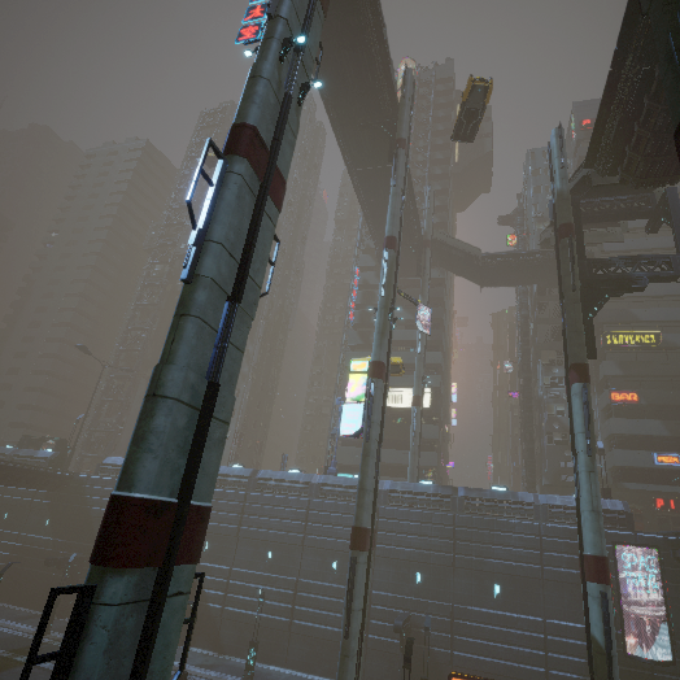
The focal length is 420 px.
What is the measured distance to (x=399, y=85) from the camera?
7255 centimetres

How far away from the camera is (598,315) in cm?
4326

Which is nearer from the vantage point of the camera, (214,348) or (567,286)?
(214,348)

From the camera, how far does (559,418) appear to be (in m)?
41.4

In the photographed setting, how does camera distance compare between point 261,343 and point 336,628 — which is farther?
point 261,343

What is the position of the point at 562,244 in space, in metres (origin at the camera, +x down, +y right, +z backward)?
(-5.55, 13.10, -23.97)

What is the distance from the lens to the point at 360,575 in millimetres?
19492

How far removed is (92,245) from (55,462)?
51038 millimetres

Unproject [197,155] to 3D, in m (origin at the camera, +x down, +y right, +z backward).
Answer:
(-34.52, -26.40, -81.16)

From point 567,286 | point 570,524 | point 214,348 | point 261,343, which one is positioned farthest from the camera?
point 261,343

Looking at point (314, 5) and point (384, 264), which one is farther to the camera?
point (384, 264)

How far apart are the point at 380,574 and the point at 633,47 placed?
34.0 meters

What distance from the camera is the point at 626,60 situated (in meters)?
17.8

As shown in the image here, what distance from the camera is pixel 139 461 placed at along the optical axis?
743cm

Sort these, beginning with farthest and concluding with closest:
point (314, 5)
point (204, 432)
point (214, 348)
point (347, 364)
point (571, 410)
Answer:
point (347, 364), point (571, 410), point (314, 5), point (214, 348), point (204, 432)

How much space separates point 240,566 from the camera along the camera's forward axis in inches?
1343

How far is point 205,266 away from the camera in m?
9.13

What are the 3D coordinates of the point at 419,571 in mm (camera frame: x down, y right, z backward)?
(17282, 5997, -29892)

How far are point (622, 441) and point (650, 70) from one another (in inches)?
1277

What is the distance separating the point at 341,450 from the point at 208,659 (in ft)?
74.7

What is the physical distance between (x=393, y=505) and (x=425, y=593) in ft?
21.9

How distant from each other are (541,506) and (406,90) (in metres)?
33.7

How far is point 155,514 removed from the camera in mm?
7344
